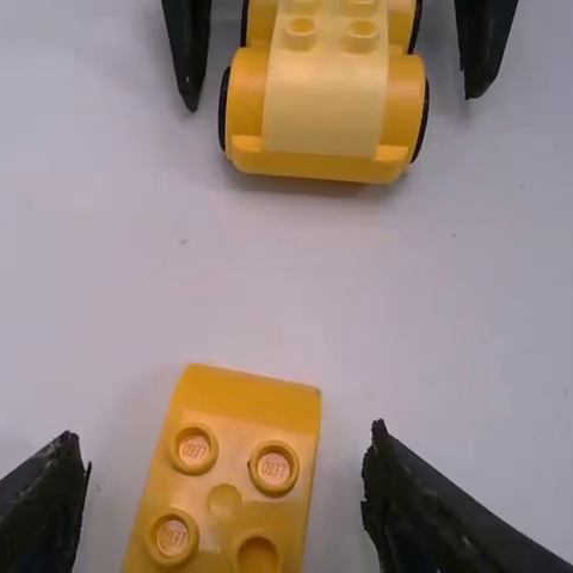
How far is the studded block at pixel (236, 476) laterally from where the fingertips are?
3 mm right.
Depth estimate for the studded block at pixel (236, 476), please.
88 mm.
